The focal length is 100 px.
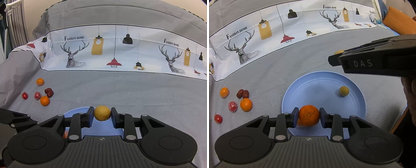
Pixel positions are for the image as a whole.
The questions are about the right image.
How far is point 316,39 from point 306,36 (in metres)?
0.071

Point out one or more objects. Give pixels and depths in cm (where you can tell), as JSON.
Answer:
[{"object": "wrapped red fruit", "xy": [232, 106], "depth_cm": 21.9}, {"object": "printed cloth band", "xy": [286, 25]}, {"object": "small red fruit", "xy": [218, 118]}, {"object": "orange mandarin", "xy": [308, 115], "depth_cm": 14.0}, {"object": "light blue plate", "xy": [325, 93], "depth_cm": 25.4}, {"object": "orange cushion", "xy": [399, 22]}]

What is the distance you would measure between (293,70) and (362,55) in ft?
0.894

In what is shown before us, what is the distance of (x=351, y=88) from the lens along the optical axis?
245 mm

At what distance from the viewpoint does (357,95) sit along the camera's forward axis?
22.9cm

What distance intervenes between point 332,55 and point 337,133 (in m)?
0.123

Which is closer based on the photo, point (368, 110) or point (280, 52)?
point (368, 110)

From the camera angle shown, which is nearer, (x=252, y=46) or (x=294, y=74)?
(x=294, y=74)

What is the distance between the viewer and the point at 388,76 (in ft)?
0.903

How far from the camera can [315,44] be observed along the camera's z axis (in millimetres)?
416

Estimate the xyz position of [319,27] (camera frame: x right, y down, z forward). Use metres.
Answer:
(0.062, -0.384, 0.536)

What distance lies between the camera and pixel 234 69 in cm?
36.0

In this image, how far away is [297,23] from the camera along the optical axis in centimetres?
47.0

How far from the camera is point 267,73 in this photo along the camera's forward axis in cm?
32.1

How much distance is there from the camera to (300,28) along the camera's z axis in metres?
0.495

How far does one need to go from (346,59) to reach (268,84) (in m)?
0.267

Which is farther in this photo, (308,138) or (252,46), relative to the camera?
(252,46)

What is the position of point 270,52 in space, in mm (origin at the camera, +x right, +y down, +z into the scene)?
(-188, -159, 410)
